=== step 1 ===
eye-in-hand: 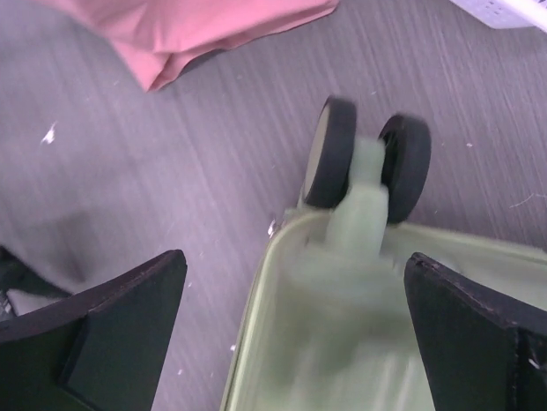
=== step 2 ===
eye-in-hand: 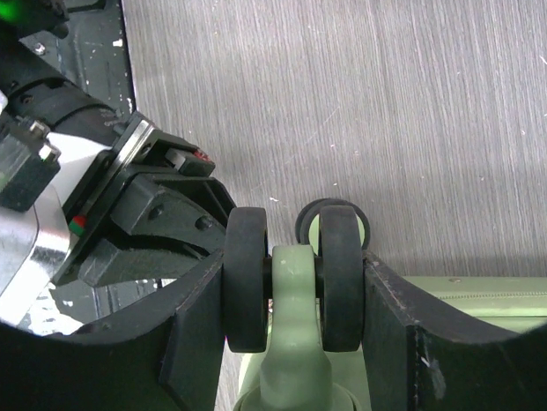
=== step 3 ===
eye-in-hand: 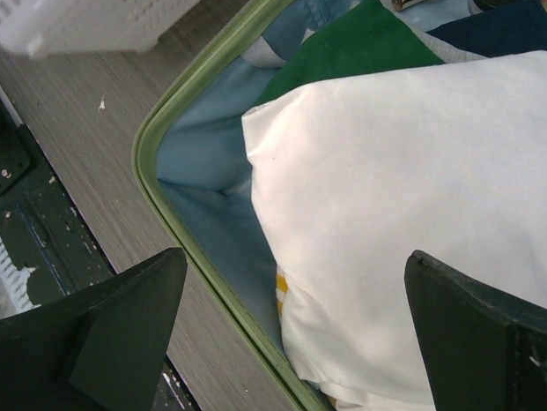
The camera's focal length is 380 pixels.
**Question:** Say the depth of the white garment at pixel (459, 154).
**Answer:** I'd estimate 22.3 cm.

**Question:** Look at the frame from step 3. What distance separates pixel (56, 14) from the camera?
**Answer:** That's 25.9 cm.

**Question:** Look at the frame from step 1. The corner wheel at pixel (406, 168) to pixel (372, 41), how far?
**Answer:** About 25.7 cm, straight-line.

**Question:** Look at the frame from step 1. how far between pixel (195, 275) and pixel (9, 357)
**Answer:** It's about 33.6 cm.

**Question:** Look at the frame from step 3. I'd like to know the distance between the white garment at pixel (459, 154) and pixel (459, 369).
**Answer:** ~16.0 cm

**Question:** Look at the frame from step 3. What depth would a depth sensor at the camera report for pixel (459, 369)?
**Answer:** Depth: 9.6 cm.

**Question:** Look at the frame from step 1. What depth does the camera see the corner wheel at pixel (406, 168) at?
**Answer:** The corner wheel at pixel (406, 168) sits about 16.0 cm away.

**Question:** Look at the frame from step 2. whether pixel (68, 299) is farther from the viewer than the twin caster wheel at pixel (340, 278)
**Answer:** yes

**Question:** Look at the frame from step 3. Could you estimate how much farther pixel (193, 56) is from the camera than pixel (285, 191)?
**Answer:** Pixel (193, 56) is farther by 20.5 cm.

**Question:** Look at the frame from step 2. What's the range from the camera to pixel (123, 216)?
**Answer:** 15.7 cm or so.

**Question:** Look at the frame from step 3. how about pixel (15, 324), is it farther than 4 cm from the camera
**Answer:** yes

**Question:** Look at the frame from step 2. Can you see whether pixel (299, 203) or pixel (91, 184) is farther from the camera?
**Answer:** Pixel (299, 203) is more distant.

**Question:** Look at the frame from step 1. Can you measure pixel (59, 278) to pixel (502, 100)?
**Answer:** 48.4 cm

